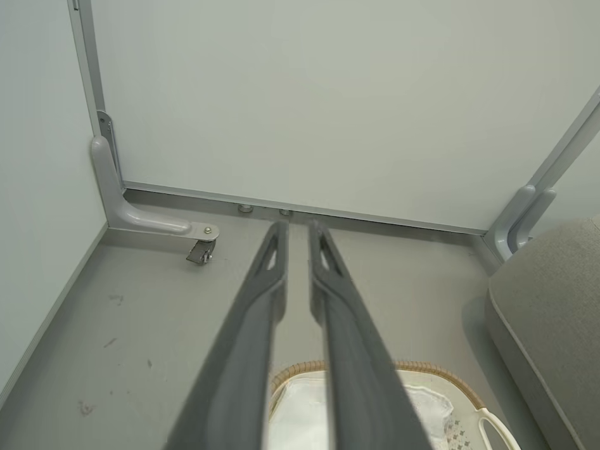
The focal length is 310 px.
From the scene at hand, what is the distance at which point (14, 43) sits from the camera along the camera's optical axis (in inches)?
10.89

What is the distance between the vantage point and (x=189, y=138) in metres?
0.604

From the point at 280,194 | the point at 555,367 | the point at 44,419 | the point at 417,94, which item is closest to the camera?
the point at 44,419

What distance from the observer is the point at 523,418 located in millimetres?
547

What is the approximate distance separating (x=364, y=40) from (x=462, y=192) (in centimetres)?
44.0

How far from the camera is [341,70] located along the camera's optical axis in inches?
21.29

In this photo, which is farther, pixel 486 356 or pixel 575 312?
pixel 486 356

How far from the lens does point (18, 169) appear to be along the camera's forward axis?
31.5cm

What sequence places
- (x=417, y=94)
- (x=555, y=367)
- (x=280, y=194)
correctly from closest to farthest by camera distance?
1. (x=555, y=367)
2. (x=417, y=94)
3. (x=280, y=194)

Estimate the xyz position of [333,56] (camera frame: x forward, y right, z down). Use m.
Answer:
(0.524, 0.059, -0.293)

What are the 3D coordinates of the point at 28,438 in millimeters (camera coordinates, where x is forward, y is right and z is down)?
(375, -354, 280)

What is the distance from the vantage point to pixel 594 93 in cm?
60.7

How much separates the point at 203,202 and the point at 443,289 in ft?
2.076

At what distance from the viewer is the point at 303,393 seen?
384 millimetres

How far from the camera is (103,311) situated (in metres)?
0.524

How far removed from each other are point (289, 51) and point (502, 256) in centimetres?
71.2

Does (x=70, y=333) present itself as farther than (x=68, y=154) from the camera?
Yes

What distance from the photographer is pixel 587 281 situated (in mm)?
441

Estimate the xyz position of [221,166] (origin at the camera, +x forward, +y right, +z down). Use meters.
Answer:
(0.652, -0.168, -0.127)

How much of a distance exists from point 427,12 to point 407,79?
0.352 feet

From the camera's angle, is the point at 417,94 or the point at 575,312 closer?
the point at 575,312

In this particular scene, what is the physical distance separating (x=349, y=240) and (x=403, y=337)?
271mm

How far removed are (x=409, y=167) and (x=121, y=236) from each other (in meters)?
0.650
